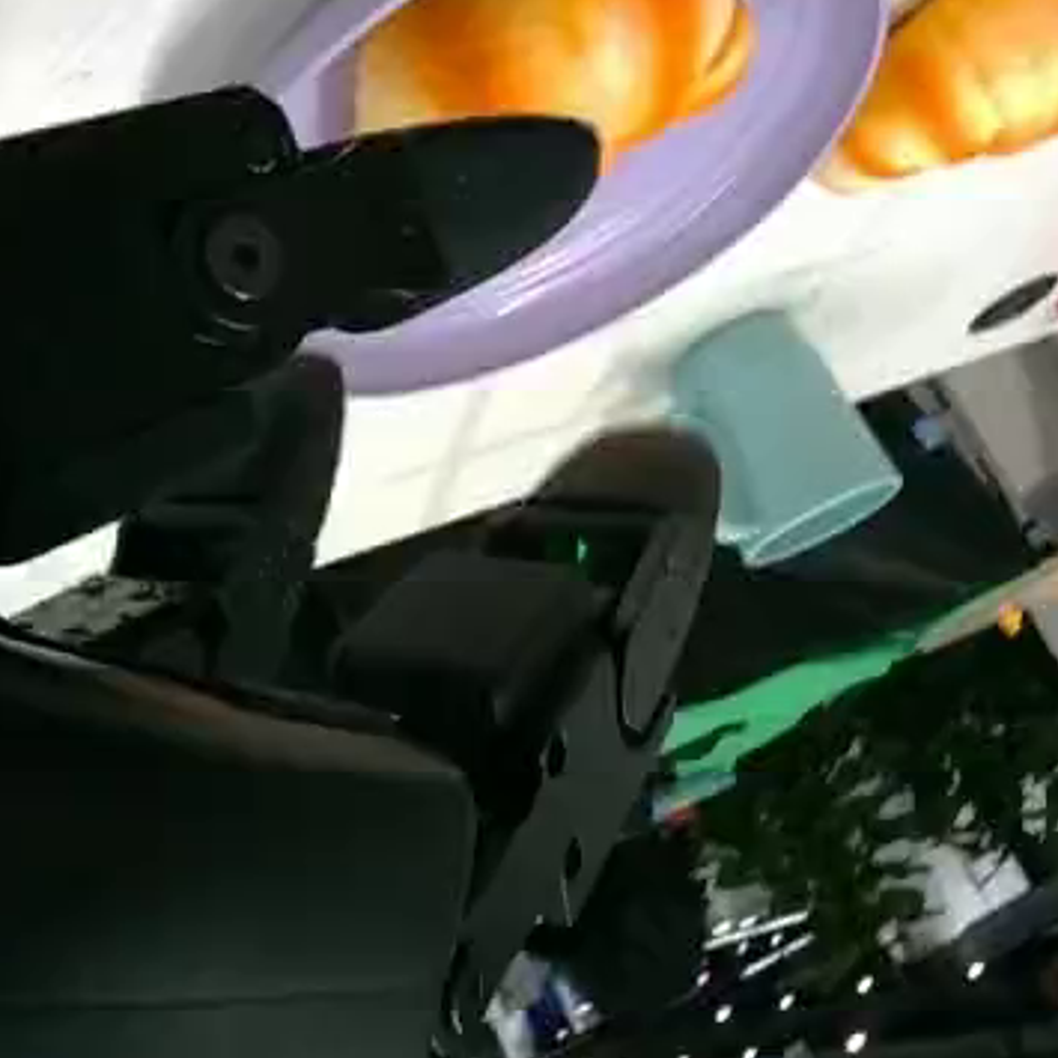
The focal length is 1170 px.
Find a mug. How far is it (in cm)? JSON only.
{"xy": [806, 469], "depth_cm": 49.4}
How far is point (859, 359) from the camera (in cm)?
64.6
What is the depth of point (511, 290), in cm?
37.9
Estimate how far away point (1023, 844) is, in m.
3.70
